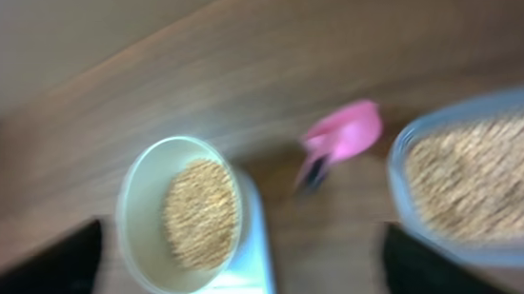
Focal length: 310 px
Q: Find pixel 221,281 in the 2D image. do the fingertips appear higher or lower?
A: Higher.
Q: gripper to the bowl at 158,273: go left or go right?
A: Left.
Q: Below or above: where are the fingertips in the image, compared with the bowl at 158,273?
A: Above.
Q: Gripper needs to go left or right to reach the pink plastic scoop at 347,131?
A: Right.
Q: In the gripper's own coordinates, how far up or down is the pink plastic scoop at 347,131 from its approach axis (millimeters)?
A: 72 mm down.
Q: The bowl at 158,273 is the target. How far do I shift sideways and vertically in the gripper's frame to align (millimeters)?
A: 98 mm left; 232 mm down.
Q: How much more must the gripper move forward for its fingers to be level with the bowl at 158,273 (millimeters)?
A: 175 mm.
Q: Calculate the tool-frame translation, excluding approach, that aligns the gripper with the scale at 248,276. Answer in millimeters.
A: 4 mm right; 243 mm down.
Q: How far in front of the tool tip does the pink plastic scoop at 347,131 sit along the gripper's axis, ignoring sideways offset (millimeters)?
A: 219 mm.
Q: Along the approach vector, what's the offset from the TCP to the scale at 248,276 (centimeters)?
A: 18.1 cm.
